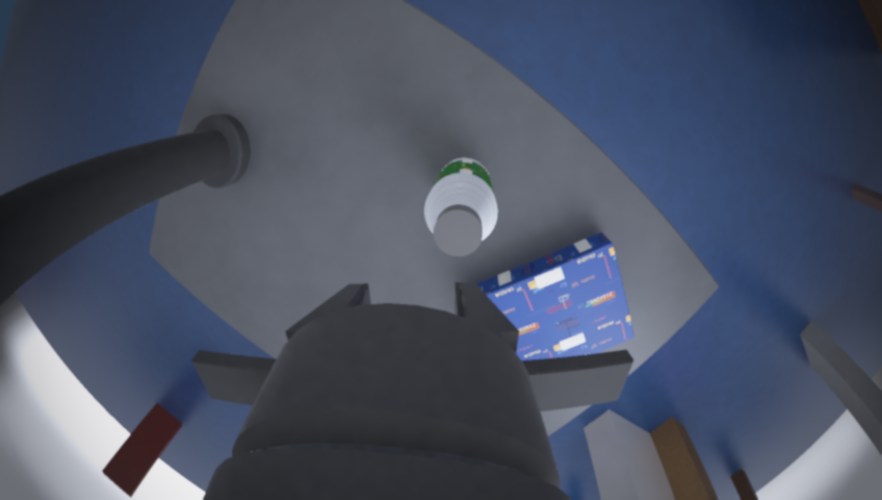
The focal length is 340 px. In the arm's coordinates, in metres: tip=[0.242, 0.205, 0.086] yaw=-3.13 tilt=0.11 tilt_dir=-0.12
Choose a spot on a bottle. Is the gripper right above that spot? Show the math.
Bottle: at (459, 218)
Where the gripper would land: (433, 230)
Offset right in the image ≈ 0.015 m
Offset up in the image ≈ 0.008 m
Image right, in the arm's axes = (cos(yaw), sin(yaw)) = (cos(-3.13), sin(-3.13)) = (-1.000, -0.012)
Image up, in the arm's axes = (-sin(yaw), cos(yaw)) = (0.012, -1.000)
Move = offset right × image right + offset up × image up = 0.015 × (-1.000, -0.012) + 0.008 × (0.012, -1.000) = (-0.015, -0.008) m
Goal = tip + move = (0.242, 0.205) + (-0.015, -0.008) = (0.227, 0.197) m
Distance to move = √((-0.015)² + (-0.008)²) = 0.017 m
Lined up (within 0.02 m)? 0.017 < 0.02, so yes
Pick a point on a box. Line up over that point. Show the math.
Box: at (565, 301)
Where the gripper would land: (433, 230)
Offset right in the image ≈ 0.126 m
Offset up in the image ≈ -0.117 m
Image right, in the arm's axes = (cos(yaw), sin(yaw)) = (cos(-3.13), sin(-3.13)) = (-1.000, -0.012)
Image up, in the arm's axes = (-sin(yaw), cos(yaw)) = (0.012, -1.000)
Move = offset right × image right + offset up × image up = 0.126 × (-1.000, -0.012) + (-0.117) × (0.012, -1.000) = (-0.127, 0.115) m
Goal = tip + move = (0.242, 0.205) + (-0.127, 0.115) = (0.115, 0.320) m
Distance to move = √((-0.127)² + 0.115²) = 0.171 m
Already lined up (within 0.02 m)? 0.171 ≥ 0.02, so no
